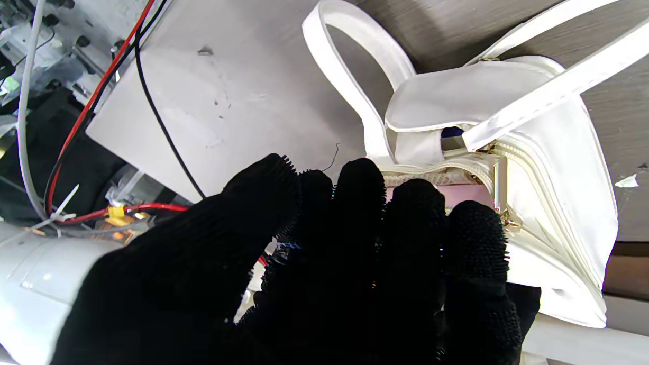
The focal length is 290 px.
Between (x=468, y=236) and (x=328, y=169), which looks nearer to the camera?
(x=468, y=236)

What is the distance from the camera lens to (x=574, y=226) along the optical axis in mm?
172

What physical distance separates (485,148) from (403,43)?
10.3 cm

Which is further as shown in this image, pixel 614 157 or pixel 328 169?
pixel 328 169

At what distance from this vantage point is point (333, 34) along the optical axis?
0.231m

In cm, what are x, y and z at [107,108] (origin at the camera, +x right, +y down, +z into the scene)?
(-44.6, -15.3, 58.7)

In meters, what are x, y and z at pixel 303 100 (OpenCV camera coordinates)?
(-0.023, -0.087, 0.311)

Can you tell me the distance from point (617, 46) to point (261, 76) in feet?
0.893

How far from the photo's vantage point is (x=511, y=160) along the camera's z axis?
158 millimetres

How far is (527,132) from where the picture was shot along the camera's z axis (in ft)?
0.503

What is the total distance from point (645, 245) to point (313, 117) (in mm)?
347

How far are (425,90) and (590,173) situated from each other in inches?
4.53

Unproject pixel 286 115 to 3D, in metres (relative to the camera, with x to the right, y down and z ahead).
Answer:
(-0.045, -0.080, 0.347)

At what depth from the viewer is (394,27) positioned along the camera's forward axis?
0.207 metres

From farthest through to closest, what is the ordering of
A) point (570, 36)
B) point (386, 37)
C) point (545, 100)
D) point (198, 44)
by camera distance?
1. point (198, 44)
2. point (386, 37)
3. point (570, 36)
4. point (545, 100)

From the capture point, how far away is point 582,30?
163mm

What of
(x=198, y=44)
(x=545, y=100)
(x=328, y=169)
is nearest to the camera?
(x=545, y=100)

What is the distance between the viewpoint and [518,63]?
6.76 inches

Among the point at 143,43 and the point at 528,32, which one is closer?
the point at 528,32

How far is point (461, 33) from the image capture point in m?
0.192

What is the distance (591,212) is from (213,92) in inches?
15.29

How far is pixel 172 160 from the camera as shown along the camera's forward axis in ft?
2.321
